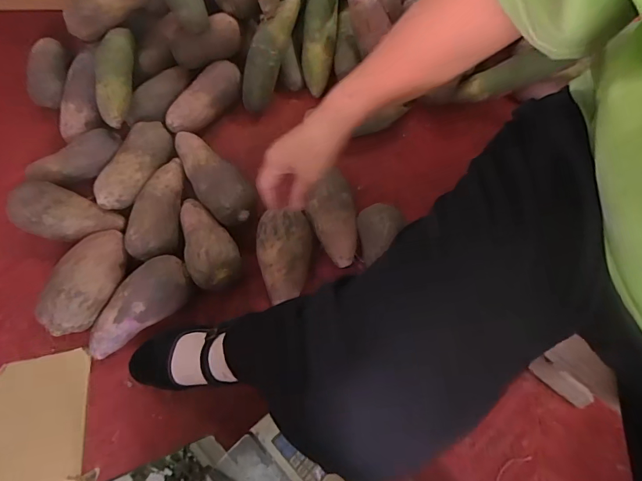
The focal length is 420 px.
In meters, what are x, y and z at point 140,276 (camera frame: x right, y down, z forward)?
(-0.257, 0.051, 0.593)

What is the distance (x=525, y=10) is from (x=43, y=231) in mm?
685

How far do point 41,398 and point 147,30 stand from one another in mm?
704

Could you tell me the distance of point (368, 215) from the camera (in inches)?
25.10

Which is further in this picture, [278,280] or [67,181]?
[67,181]

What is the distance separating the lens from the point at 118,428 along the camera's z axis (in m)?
0.59

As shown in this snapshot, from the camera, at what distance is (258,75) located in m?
0.73

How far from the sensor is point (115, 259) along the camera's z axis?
2.027 feet

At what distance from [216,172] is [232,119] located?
15.3 cm

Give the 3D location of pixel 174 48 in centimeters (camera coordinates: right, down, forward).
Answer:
(-26.7, -34.9, 75.6)

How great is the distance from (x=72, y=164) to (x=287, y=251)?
39.7cm

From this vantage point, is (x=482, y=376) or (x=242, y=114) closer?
(x=482, y=376)

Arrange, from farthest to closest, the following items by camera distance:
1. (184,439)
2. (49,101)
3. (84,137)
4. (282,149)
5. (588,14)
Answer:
(49,101)
(84,137)
(184,439)
(282,149)
(588,14)

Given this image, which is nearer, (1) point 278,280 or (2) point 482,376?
(2) point 482,376

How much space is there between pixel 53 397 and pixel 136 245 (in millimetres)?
368

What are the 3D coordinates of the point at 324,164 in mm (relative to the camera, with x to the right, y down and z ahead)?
(4, -74, 408)

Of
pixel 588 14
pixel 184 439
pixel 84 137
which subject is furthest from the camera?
pixel 84 137

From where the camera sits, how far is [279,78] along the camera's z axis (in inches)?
30.36

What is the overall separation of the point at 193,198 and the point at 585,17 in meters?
0.59

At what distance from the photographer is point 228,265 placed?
601 mm

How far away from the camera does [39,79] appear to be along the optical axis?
742 millimetres

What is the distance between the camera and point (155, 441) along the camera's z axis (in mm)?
592

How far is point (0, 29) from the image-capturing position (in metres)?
0.85
